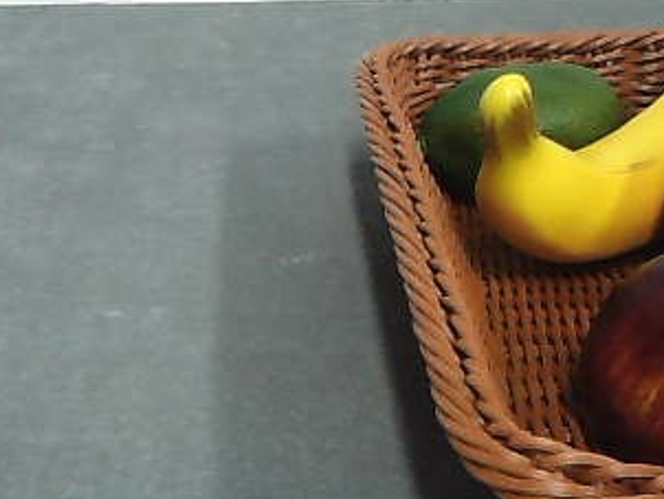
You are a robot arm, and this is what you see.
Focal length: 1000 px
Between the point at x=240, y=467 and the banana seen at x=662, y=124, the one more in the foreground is the point at x=240, y=467.
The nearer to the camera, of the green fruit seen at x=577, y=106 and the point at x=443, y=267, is the point at x=443, y=267.
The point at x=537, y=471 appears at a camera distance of 215 millimetres.
